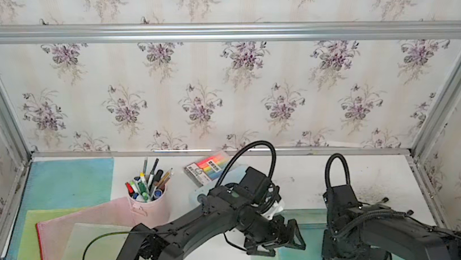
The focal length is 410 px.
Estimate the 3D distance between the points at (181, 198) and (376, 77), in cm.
61.2
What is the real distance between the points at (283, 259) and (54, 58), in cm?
75.9
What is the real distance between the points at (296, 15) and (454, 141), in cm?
55.7
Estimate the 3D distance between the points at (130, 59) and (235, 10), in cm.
29.2
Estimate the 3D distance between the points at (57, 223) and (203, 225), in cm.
52.1
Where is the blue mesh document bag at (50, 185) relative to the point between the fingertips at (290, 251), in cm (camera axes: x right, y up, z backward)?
-63.7, 15.9, -18.1
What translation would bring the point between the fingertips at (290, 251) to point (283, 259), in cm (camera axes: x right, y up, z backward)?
-1.1, -2.5, -3.0
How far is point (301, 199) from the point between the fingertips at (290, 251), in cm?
20.0
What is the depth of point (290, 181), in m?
1.17
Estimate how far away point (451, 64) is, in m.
1.05
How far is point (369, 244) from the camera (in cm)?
70.6
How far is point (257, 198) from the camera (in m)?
0.88
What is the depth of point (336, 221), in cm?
78.8
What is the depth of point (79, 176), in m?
1.18
